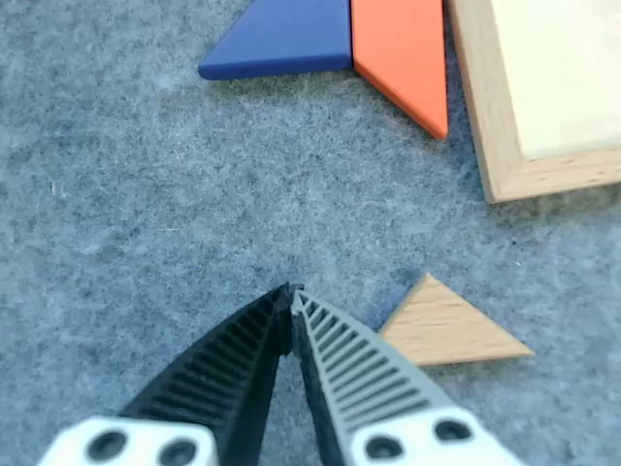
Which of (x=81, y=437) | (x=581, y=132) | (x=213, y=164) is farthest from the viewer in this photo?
(x=213, y=164)

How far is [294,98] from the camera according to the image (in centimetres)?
13.1

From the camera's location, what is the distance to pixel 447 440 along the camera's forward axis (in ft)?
0.246

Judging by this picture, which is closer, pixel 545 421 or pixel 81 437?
pixel 81 437

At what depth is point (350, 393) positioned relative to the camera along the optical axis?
0.085 metres

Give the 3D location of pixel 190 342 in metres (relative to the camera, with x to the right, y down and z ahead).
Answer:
(-0.036, 0.033, 0.131)

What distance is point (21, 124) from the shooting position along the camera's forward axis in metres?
0.143

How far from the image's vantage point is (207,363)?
0.095 meters

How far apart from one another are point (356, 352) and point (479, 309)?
4.5 cm

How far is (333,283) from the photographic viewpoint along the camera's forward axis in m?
0.127

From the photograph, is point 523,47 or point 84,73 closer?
point 523,47

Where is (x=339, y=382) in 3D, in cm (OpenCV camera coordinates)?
(0.6, 3.0, 8.8)

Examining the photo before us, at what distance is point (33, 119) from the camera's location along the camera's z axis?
0.468ft

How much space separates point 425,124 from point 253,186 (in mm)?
52

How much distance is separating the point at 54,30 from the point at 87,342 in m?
0.101

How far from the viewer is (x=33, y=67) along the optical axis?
144 mm

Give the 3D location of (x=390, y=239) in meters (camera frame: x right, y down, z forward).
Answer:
(0.023, 0.002, 0.125)

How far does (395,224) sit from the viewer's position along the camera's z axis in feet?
0.411

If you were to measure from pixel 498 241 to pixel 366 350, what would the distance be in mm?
53

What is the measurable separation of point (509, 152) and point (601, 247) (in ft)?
0.118

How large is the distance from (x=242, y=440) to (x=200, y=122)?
9.1cm

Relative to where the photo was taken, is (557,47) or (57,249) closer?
(557,47)

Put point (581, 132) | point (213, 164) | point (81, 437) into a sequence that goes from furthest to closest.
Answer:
point (213, 164) > point (581, 132) > point (81, 437)
